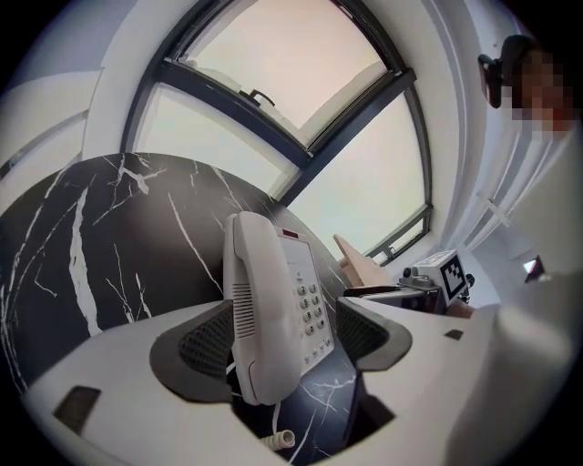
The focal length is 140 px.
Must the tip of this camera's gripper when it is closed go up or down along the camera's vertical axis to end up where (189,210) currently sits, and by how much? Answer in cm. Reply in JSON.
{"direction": "up", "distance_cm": 9.2}

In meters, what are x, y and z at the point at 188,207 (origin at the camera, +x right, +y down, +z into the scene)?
(-0.176, -0.046, 0.206)

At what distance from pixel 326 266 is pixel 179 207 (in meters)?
0.400

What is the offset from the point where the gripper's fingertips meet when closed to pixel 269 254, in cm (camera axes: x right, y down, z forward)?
(-2.8, -3.3, 2.5)

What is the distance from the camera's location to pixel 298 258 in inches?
8.68

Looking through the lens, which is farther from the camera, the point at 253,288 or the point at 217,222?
the point at 217,222

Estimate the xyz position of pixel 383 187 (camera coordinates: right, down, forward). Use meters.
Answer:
(0.828, -0.409, 1.038)

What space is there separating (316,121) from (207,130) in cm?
56.0

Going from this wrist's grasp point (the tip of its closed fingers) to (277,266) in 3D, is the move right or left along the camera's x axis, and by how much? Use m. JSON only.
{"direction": "left", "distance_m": 0.020}

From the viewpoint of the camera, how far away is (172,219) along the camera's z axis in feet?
0.558

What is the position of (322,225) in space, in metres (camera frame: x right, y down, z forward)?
(0.284, -0.072, 1.184)

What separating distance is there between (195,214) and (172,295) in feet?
0.468

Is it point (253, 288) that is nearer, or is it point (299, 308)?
point (253, 288)

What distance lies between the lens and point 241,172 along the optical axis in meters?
0.714

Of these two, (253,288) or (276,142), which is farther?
(276,142)

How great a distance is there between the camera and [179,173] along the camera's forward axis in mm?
240

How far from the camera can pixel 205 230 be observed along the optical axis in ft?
0.669

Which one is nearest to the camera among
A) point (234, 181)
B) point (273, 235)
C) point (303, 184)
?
point (273, 235)

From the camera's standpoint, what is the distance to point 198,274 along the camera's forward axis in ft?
0.498

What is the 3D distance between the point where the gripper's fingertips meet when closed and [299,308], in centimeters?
7.9

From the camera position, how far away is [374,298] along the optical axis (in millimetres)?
154

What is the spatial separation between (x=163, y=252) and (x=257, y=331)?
145 millimetres

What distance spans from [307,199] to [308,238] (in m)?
0.553

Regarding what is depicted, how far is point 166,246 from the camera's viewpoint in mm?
141

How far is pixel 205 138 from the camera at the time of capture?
1.754ft

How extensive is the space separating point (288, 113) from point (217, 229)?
2.297 feet

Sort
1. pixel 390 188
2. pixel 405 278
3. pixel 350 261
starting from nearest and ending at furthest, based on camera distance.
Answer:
pixel 405 278 → pixel 350 261 → pixel 390 188
